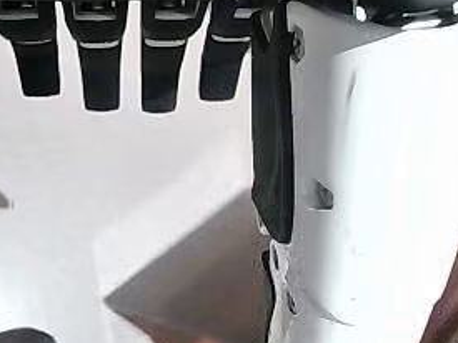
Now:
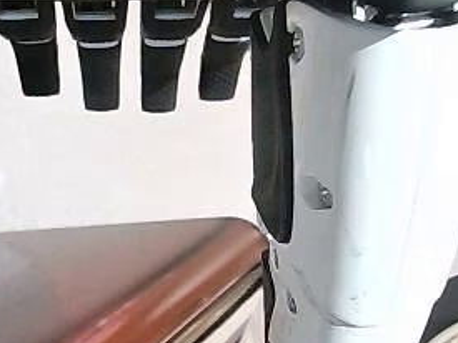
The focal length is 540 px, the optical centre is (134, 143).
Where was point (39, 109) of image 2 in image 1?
hidden
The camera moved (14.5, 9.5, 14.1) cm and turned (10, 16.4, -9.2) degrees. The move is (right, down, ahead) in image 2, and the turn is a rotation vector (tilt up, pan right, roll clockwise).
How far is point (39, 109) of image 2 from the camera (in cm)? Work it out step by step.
Match in image 1: hidden, so can't triangulate
Depth ≈ 79.8 cm
